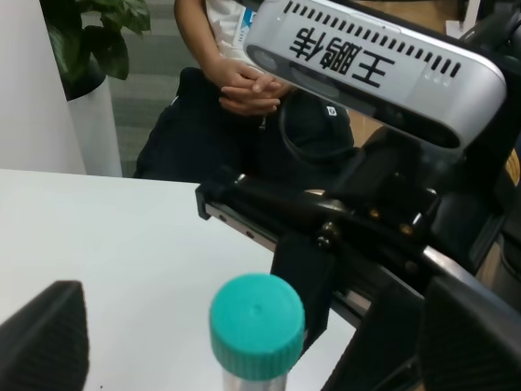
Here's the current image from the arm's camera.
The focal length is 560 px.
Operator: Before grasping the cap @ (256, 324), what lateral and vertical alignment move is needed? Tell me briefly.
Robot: 0.0 cm to the right and 0.1 cm down, then it's aligned.
